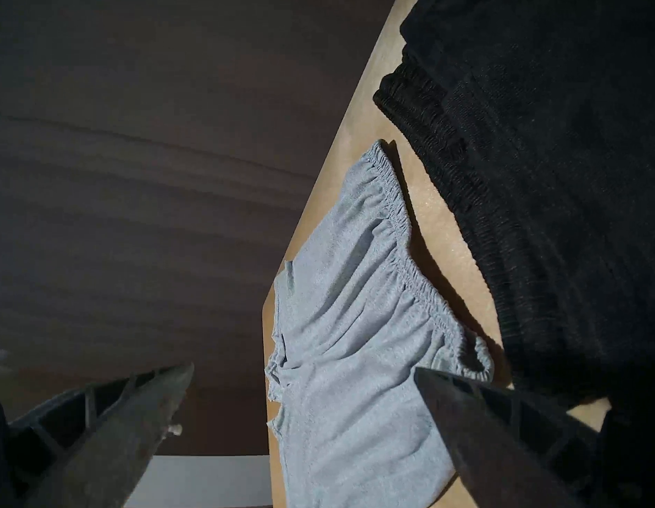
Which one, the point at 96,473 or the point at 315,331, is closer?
the point at 96,473

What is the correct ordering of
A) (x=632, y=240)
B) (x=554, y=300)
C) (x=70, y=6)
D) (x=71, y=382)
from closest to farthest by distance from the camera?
1. (x=632, y=240)
2. (x=554, y=300)
3. (x=70, y=6)
4. (x=71, y=382)

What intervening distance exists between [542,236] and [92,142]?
1.156 m

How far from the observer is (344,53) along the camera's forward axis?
887 millimetres

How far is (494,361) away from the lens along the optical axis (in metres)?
0.194

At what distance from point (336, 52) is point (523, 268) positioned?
2.974 ft

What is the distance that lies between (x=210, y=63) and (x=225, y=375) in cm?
177.1

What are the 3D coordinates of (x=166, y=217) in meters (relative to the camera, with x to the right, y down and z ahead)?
(-0.568, -0.132, 1.150)

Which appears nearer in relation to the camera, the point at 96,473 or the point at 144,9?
the point at 96,473

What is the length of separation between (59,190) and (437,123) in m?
1.232

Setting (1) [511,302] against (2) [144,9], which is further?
(2) [144,9]

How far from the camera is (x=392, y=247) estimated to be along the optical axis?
295 millimetres

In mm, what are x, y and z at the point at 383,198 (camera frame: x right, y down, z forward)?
(53, -53, 323)

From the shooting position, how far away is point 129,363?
5.889ft

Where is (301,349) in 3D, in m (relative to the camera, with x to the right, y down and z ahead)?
(-0.036, 0.134, 0.464)

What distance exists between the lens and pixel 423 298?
24.1 cm

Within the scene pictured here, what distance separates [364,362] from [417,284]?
0.317 feet

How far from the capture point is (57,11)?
2.149 ft

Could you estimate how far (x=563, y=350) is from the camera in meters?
0.134

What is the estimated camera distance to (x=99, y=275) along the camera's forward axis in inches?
50.38

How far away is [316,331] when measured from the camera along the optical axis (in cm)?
43.3

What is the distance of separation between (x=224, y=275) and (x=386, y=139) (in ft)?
3.847

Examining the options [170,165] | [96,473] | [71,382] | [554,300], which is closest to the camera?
[96,473]
